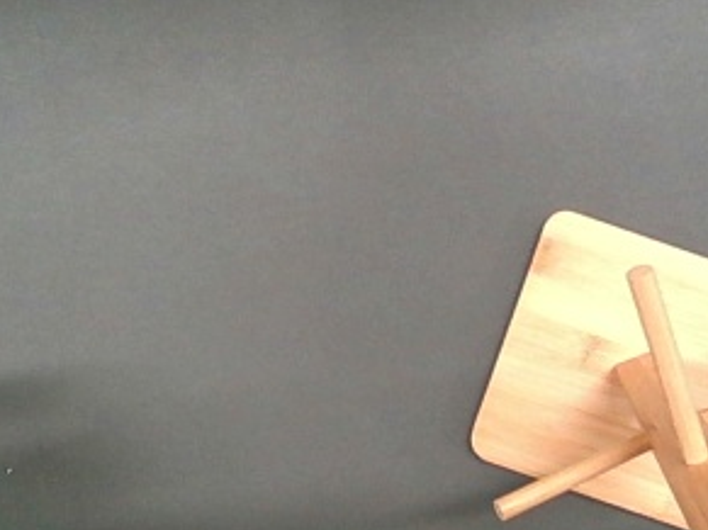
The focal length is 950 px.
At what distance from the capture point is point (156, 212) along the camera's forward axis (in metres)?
0.607

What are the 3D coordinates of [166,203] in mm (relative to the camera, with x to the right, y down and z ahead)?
(-116, -38, 606)

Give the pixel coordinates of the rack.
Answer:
(645,363)

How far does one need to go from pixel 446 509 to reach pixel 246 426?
0.138 meters

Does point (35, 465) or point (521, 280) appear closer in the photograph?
point (521, 280)

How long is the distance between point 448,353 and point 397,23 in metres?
0.203

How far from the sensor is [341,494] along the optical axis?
1.970 feet

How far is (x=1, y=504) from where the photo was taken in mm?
640

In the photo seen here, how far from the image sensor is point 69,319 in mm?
622

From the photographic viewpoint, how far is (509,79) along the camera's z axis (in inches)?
22.21

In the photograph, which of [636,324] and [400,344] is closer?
[636,324]

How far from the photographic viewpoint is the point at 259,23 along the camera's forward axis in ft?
1.927

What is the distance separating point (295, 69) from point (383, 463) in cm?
25.1

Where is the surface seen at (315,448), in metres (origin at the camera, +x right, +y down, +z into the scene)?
(-0.024, 0.118, 0.601)

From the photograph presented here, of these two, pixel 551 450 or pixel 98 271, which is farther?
pixel 98 271

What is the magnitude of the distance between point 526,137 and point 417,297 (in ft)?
0.388

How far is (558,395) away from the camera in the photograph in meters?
0.565

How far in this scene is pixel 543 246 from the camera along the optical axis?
21.84 inches
